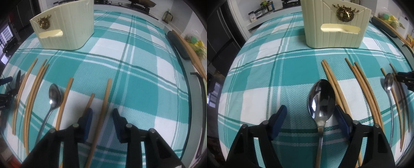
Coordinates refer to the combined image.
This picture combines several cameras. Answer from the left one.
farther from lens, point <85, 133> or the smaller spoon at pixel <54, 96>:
the smaller spoon at pixel <54, 96>
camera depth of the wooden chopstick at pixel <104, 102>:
13 centimeters
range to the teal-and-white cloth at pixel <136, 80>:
15 centimeters
